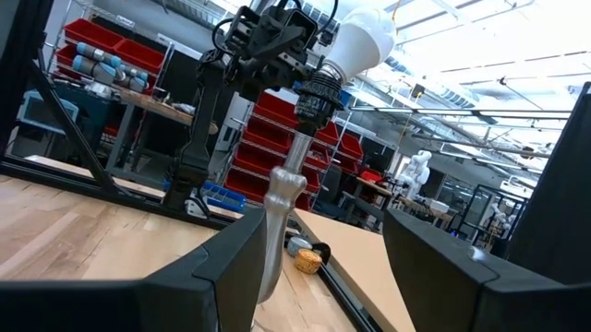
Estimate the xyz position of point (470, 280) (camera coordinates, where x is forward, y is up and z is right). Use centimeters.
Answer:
(6.0, -2.3, 3.5)

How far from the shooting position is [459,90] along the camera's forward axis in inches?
184.04

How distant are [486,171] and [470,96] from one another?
1.802 m

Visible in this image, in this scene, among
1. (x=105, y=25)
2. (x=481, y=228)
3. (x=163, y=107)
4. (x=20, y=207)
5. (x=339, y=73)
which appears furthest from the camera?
(x=481, y=228)

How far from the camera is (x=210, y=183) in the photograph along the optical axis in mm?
2388

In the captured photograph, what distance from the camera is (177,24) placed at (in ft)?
15.696

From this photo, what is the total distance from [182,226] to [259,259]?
0.649 m

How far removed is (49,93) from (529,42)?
441.7cm

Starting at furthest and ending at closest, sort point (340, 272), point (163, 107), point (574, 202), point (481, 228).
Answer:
1. point (481, 228)
2. point (163, 107)
3. point (574, 202)
4. point (340, 272)

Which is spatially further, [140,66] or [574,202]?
[140,66]

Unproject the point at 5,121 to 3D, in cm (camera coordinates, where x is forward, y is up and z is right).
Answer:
(57.8, 9.1, -57.0)

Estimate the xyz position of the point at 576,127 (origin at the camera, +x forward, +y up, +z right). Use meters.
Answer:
(1.185, 0.161, 1.116)

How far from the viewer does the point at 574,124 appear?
1197 millimetres

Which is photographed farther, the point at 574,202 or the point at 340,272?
the point at 574,202

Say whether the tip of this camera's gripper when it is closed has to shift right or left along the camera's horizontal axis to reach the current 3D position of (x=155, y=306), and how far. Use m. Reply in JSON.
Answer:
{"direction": "left", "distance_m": 0.029}

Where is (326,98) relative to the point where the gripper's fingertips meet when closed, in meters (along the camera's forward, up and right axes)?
(0.175, 0.085, 0.017)

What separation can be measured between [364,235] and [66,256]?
3.414 ft

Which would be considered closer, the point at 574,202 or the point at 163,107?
the point at 574,202

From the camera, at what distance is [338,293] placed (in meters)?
0.633

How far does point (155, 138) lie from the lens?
3.510 metres

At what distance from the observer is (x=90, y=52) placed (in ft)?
6.924

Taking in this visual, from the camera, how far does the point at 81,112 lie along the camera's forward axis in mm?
2089

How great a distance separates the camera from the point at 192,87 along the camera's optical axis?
4.122 meters

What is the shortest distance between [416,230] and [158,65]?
4.447 metres

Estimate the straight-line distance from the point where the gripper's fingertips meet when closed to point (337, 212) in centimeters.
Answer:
411.7

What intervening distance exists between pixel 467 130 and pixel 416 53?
173.9 cm

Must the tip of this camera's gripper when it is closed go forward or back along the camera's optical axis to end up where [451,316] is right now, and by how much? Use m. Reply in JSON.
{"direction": "back", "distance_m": 0.042}
